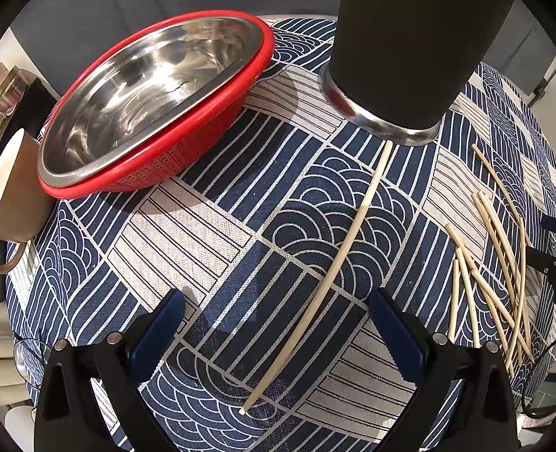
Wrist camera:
Operator: How far off is the black cup seen at (403, 64) from whoever took this picture? Use cm. Answer in a sentence.
Robot: It's 8.9 centimetres away.
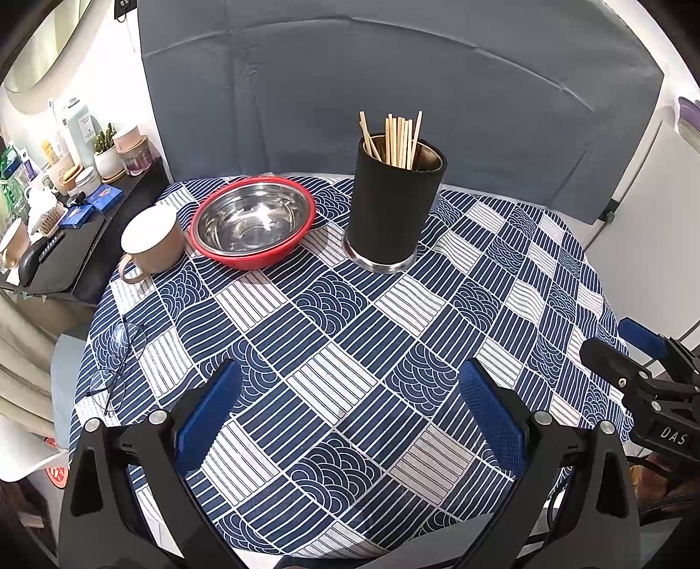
Operator: How far off is point (292, 205) from whoever took this picture? Use cm. Answer in a sentence.
Robot: It's 38.7 centimetres away.
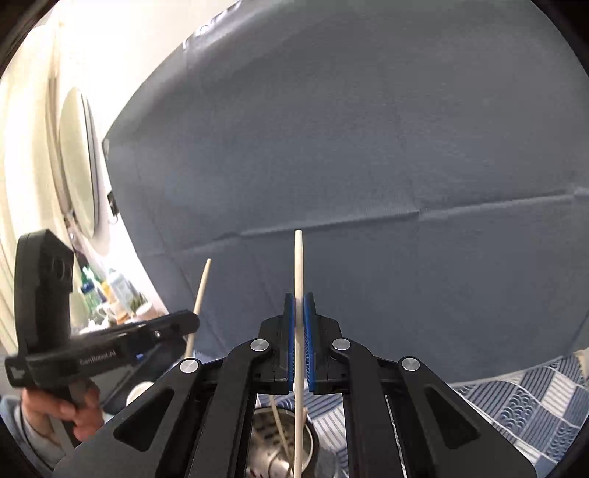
Operator: How far off is point (366, 60) from whoever took this picture? Use cm. Answer in a sentence.
Robot: It's 14.7 centimetres away.
